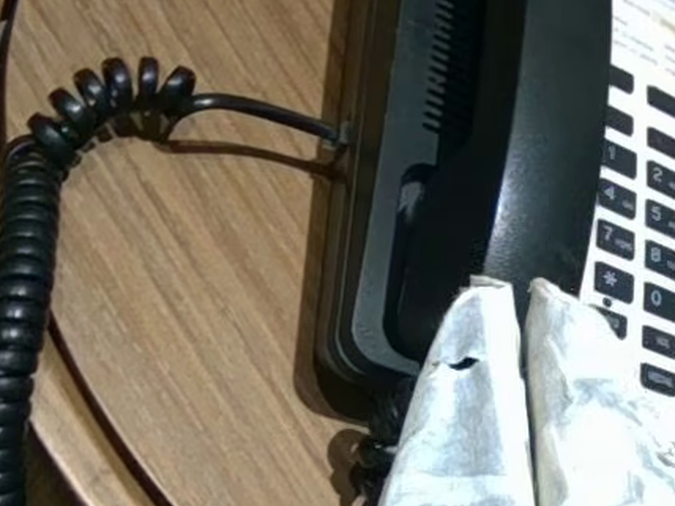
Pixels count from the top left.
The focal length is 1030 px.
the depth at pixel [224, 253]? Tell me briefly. Pixel [224, 253] is at a depth of 301 mm.
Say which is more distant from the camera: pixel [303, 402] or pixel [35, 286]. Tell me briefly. In this photo, of pixel [303, 402] and pixel [35, 286], the more distant one is pixel [303, 402].
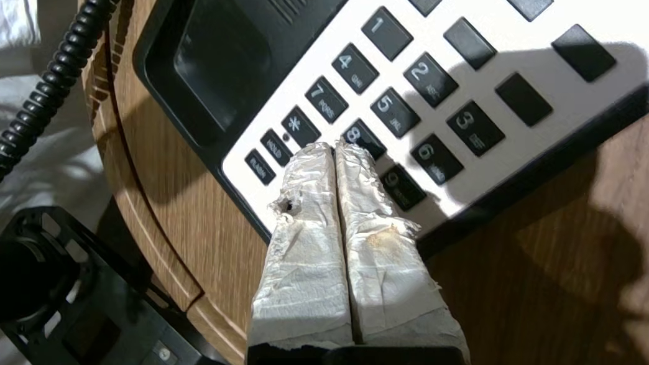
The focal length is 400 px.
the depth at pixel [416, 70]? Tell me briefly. Pixel [416, 70] is at a depth of 126 mm.
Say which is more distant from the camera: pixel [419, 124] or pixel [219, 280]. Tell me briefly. In this photo, of pixel [419, 124] and pixel [219, 280], the more distant one is pixel [219, 280].
